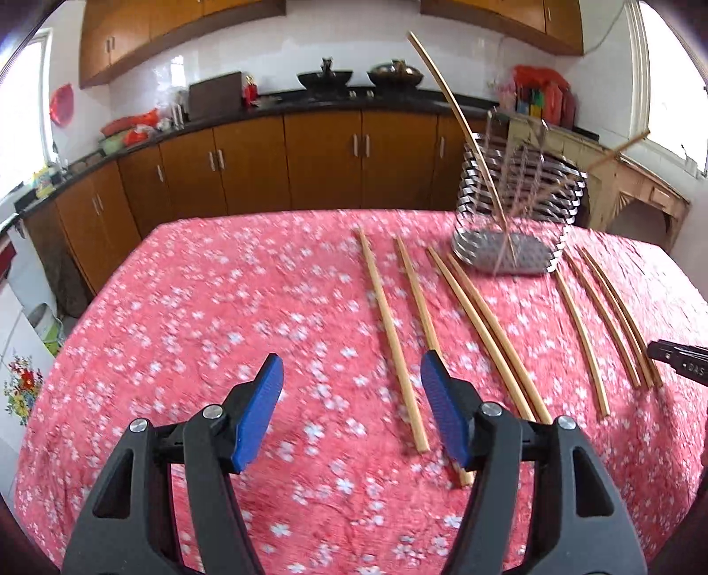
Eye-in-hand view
distance between the surface at (243, 172) and the surface at (442, 63): 1.461 meters
the surface at (489, 384) camera depth: 0.166 meters
the surface at (442, 63) depth estimate: 1.277 meters
camera depth of the surface at (420, 437): 0.139 meters
the surface at (429, 235) camera distance: 0.321 meters
straight-line distance the surface at (429, 235) to the surface at (489, 384): 0.203 meters
range to the surface at (243, 172): 1.241 meters
